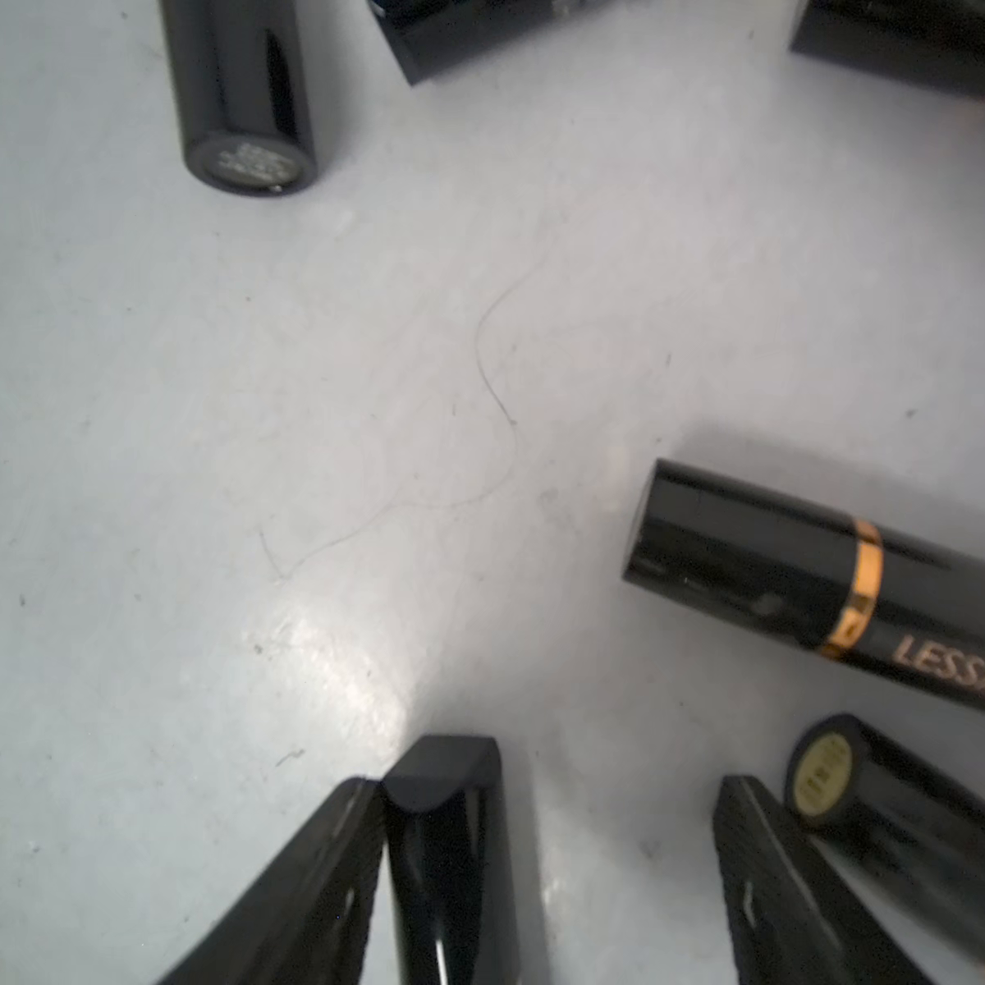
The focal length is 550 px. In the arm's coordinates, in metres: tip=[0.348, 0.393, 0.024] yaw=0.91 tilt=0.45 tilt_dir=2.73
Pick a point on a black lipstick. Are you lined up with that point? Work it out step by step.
Black lipstick: pixel (453, 843)
Where the gripper would land: (553, 792)
Error right in the image ≈ -0.013 m
Error up in the image ≈ 0.001 m
Image right, in the arm's axes = (cos(yaw), sin(yaw)) = (cos(0.91), sin(0.91)) = (0.614, 0.790)
Image up, in the arm's axes = (-sin(yaw), cos(yaw)) = (-0.790, 0.614)
Move = error right × image right + error up × image up = -0.013 × (0.614, 0.790) + 0.001 × (-0.790, 0.614) = (-0.009, -0.010) m
New position = tip + move = (0.348, 0.393) + (-0.009, -0.010) = (0.339, 0.383) m
Distance to move = √((-0.009)² + (-0.010)²) = 0.013 m
Lined up (within 0.02 m)? 0.013 < 0.02, so yes
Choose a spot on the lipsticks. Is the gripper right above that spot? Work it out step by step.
Lipsticks: pixel (933, 621)
Where the gripper would land: (553, 792)
Error right in the image ≈ 0.052 m
Error up in the image ≈ 0.036 m
Image right, in the arm's axes = (cos(yaw), sin(yaw)) = (cos(0.91), sin(0.91)) = (0.614, 0.790)
Image up, in the arm's axes = (-sin(yaw), cos(yaw)) = (-0.790, 0.614)
Move = error right × image right + error up × image up = 0.052 × (0.614, 0.790) + 0.036 × (-0.790, 0.614) = (0.003, 0.063) m
New position = tip + move = (0.348, 0.393) + (0.003, 0.063) = (0.351, 0.456) m
Distance to move = √(0.003² + 0.063²) = 0.063 m
Lined up (within 0.02 m)? 0.063 ≥ 0.02, so no
